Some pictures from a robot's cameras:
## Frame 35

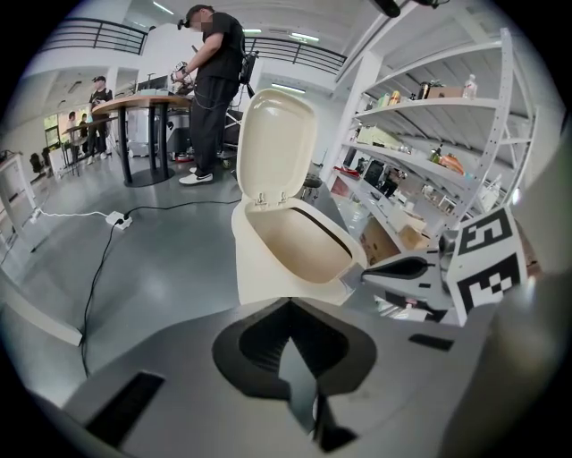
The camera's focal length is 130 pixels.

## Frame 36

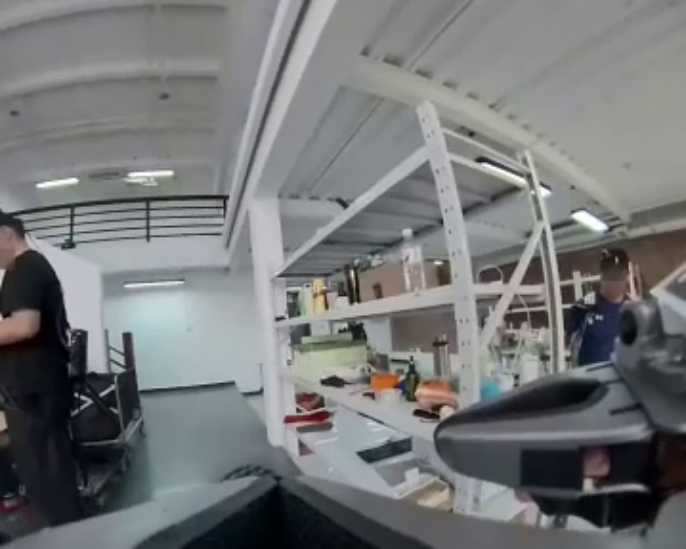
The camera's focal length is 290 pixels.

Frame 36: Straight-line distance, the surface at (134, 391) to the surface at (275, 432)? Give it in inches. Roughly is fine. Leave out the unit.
68
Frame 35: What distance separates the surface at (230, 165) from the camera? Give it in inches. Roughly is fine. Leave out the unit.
65
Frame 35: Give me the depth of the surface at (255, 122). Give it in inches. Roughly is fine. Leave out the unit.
8
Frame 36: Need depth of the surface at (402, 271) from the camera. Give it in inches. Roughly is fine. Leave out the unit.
45
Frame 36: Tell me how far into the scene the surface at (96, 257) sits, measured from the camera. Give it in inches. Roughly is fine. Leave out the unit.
163
